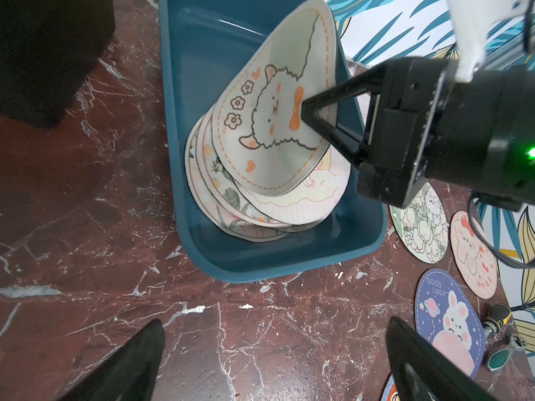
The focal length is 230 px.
1. How far sideways must you move the gripper to be aligned with the alpaca coaster @ column 270, row 149?
0.005 m left
2. How far in the gripper's pointing direction does the alpaca coaster @ column 270, row 149 lie beyond the fingertips?
a) 0.363 m
b) 0.086 m
c) 0.177 m
c
3. Measure how far the alpaca coaster @ column 270, row 149 sits above or below the gripper's centerline in the wrist view.
a) 0.023 m up
b) 0.023 m down
a
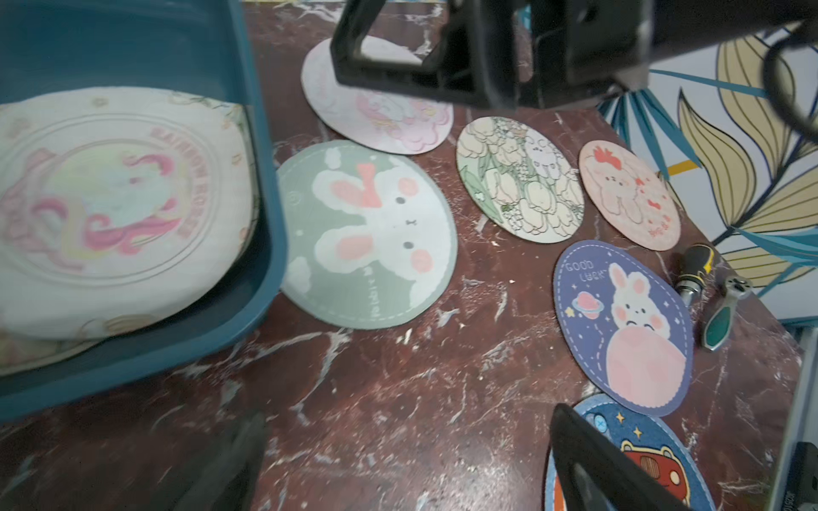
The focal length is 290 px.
4. How far sideways must you move the gripper to be aligned with the Good Luck coaster @ column 623, row 316?
a) 0.238 m left
b) 0.238 m right
b
5. How far in the gripper's pointing direction does the Good Luck coaster @ column 623, row 316 lie beyond the fingertips?
a) 0.190 m
b) 0.301 m
c) 0.479 m
d) 0.120 m
a
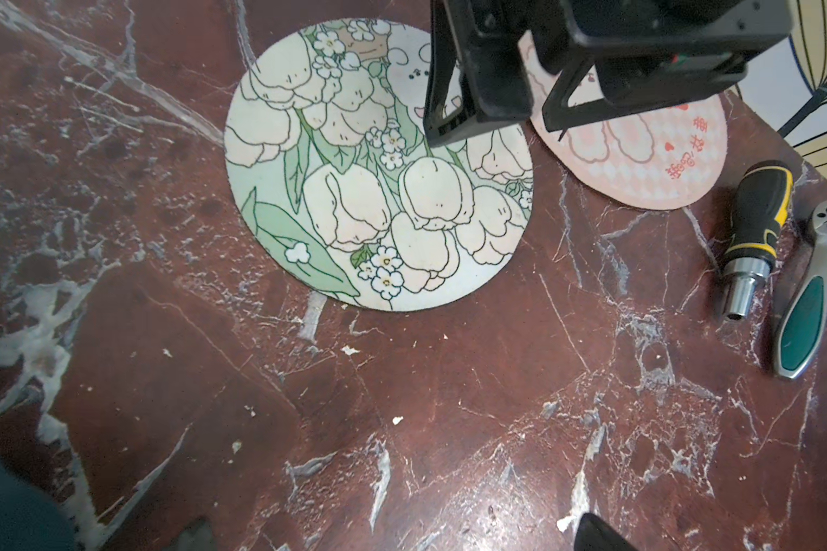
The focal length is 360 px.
6. How far sideways must you move the gripper to be aligned with the screwdriver @ column 761, row 197?
a) 0.247 m left
b) 0.247 m right
b
7. How far in the gripper's pointing direction does the screwdriver @ column 761, row 197 lie beyond the fingertips?
a) 0.089 m
b) 0.886 m
c) 0.411 m
d) 0.191 m
d
